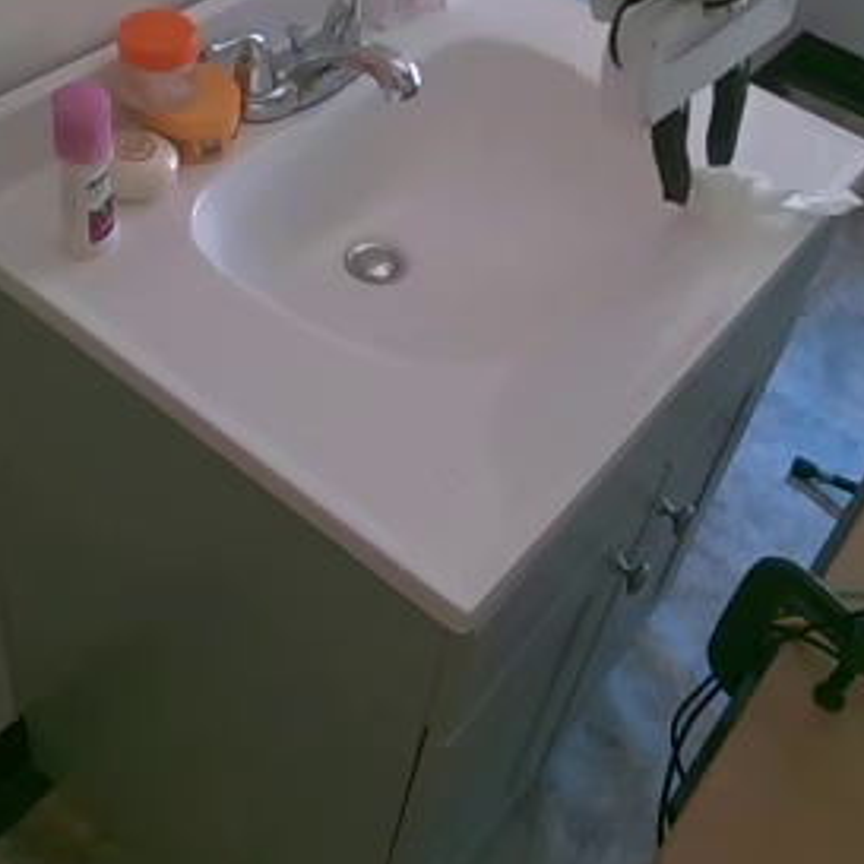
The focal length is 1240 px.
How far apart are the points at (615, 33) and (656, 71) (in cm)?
4.3
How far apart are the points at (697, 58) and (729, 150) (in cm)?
12.6
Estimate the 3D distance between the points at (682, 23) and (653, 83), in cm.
4.5
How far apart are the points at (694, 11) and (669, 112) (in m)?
0.076
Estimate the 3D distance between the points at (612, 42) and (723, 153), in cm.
20.0
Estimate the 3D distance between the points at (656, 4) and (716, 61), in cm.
8.3
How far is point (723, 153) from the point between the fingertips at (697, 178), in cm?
3.2
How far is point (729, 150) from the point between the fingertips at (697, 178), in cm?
3.4
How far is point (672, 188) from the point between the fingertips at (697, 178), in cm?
4.0
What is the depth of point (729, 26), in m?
0.893
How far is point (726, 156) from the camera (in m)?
0.985
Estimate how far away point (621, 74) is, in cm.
84.3
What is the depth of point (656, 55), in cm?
83.7
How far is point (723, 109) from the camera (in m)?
0.963
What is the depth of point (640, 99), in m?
0.843
